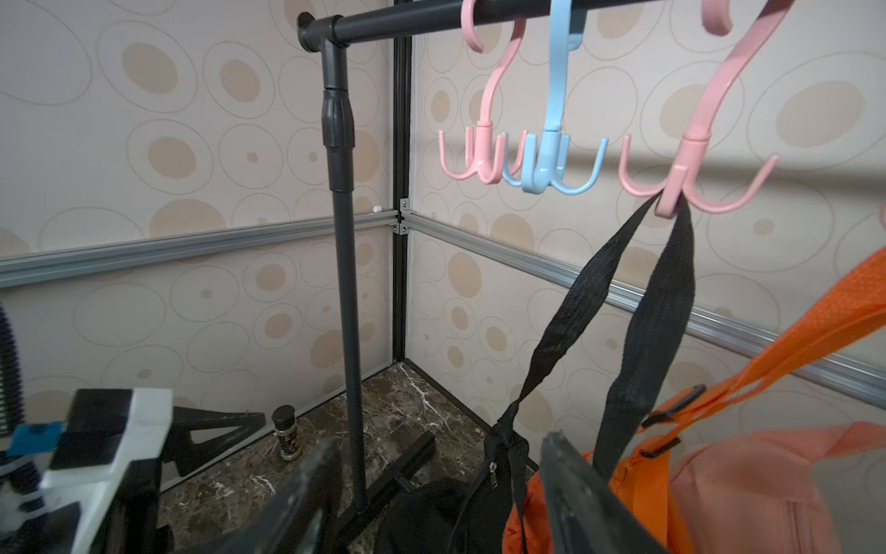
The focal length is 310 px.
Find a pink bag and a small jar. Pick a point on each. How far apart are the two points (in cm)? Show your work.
Pink bag: pixel (748, 480), depth ≈ 26.5 cm
Small jar: pixel (288, 434), depth ≈ 62.1 cm
Offset in the image plane ≈ 58.5 cm
Depth offset = 62.1 − 26.5 = 35.6 cm
Distance = √(offset in the image plane² + depth offset²) = √(58.5² + 35.6²) = 68.5 cm
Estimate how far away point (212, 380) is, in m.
0.623
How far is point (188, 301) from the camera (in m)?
0.555
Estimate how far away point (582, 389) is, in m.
0.591
